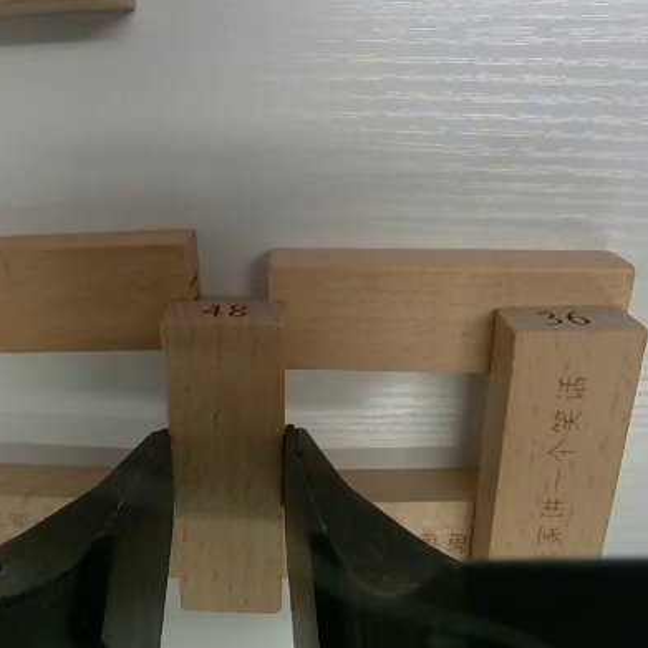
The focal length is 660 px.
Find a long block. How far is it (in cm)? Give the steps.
Location: (48, 290)
Endpoints: (28, 237), (33, 350)
Size in the image = √((33 − 28)² + (350 − 237)²) = 113 px
True size ≈ 2.6 cm
Distance from the camera = focal length × true size ÷ size in the image = 660 × 2.6 ÷ 113 = 15.2 cm
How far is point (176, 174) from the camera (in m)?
0.15
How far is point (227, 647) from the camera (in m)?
0.20
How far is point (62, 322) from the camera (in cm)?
14.8
